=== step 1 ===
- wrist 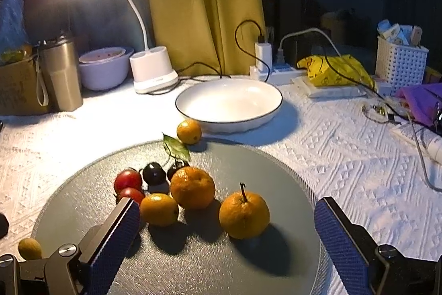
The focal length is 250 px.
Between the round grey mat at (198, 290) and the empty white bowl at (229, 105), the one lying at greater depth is the empty white bowl.
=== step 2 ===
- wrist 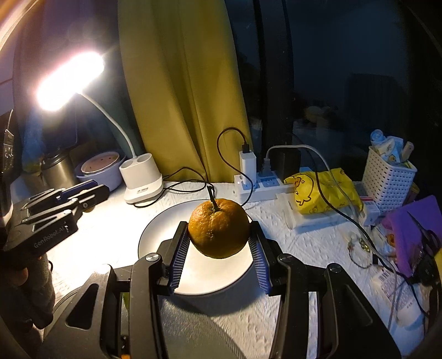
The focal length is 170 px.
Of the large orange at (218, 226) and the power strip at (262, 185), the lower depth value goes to the large orange.
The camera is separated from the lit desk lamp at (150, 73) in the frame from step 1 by 54 cm.
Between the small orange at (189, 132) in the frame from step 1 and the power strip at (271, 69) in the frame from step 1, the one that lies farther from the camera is the power strip.
